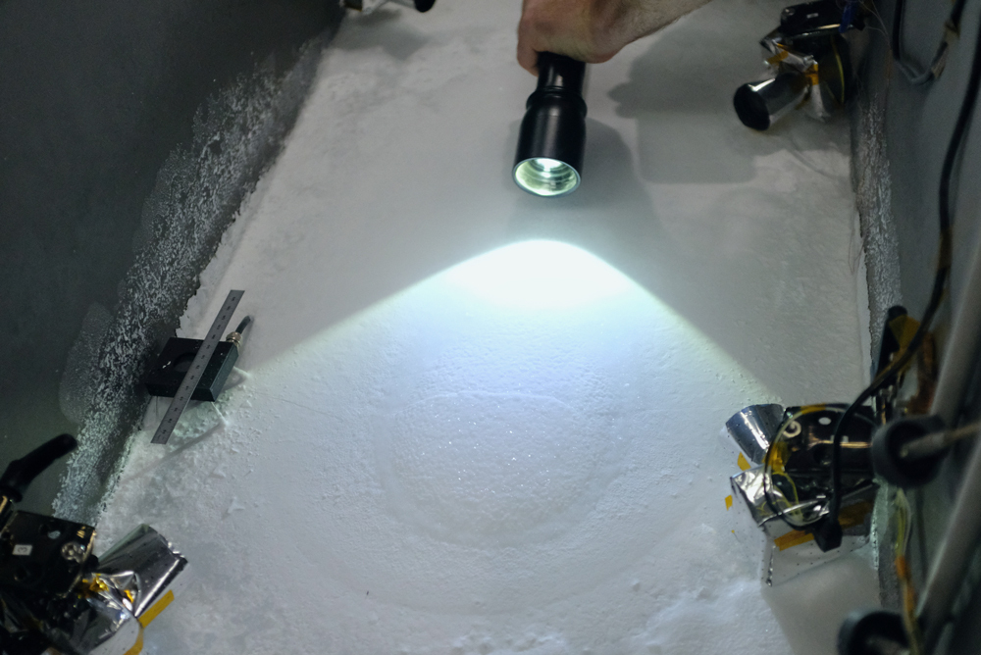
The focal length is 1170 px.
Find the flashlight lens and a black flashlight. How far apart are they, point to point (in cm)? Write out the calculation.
Flashlight lens: at (545, 176), depth ≈ 96.1 cm
Black flashlight: at (552, 129), depth ≈ 92.8 cm
Difference in the image plane ≈ 3.3 cm
Depth difference = 96.1 − 92.8 = 3.3 cm
Distance = √(difference in the image plane² + depth difference²) = √(3.3² + 3.3²) = 4.7 cm
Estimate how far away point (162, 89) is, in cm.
86.6
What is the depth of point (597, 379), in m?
0.842
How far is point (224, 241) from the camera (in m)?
0.948
